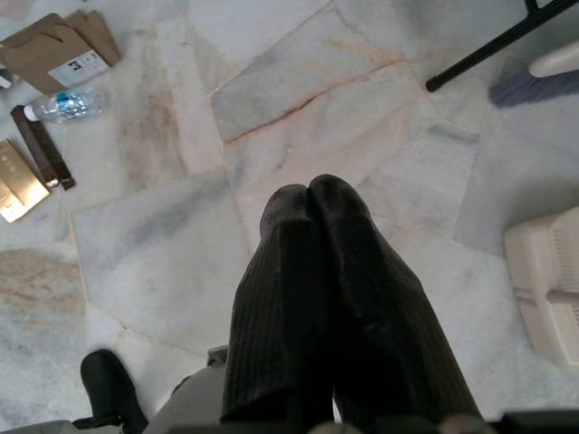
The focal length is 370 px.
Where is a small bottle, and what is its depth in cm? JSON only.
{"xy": [77, 103], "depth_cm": 69.3}
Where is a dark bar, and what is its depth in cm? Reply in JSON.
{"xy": [55, 174], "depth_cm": 67.6}
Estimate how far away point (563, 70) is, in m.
0.592
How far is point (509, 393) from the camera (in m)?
0.622
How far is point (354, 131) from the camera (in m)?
0.683
